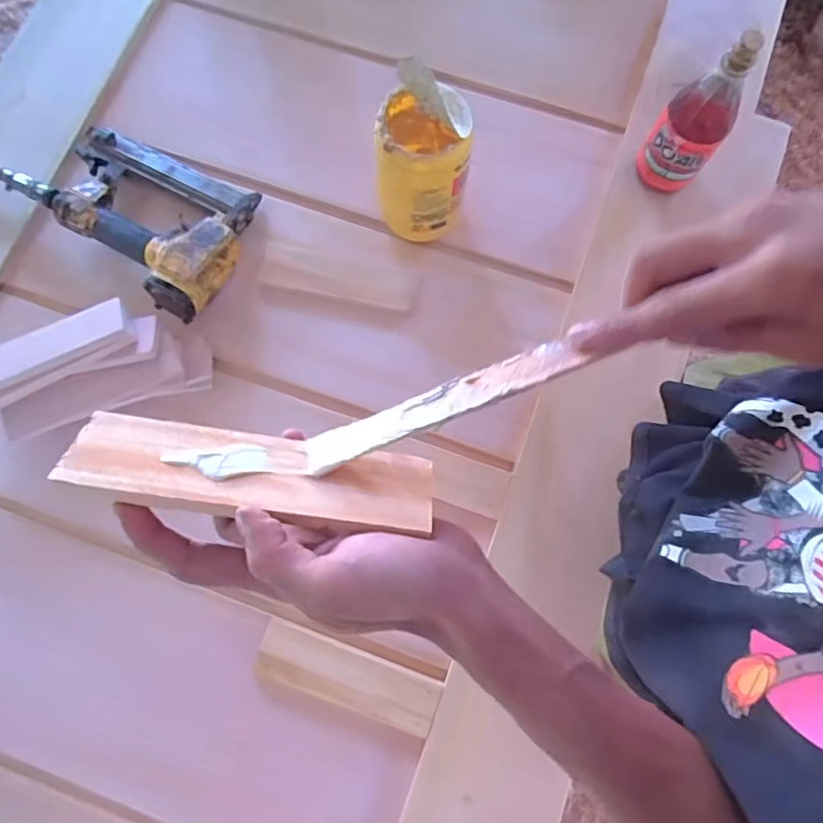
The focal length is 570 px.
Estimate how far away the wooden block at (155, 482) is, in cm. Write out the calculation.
Edge pixels: (67, 450), (431, 502)
Physical size ≈ 18.5 cm
Apparent size = √((431 - 67)² + (502 - 450)²) = 368 px
Distance from the camera = focal length · physical size / apparent size = 570 · 18.5 / 368 = 28.7 cm
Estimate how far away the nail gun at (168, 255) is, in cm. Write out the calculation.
Edge pixels: (55, 197), (232, 272)
Physical size ≈ 21.6 cm
Apparent size = √((232 - 55)² + (272 - 197)²) = 192 px
Distance from the camera = focal length · physical size / apparent size = 570 · 21.6 / 192 = 64.1 cm
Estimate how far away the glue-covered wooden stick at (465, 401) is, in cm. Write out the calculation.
Edge pixels: (306, 461), (574, 349)
Physical size ≈ 14.8 cm
Apparent size = √((574 - 306)² + (461 - 349)²) = 290 px
Distance from the camera = focal length · physical size / apparent size = 570 · 14.8 / 290 = 29.1 cm
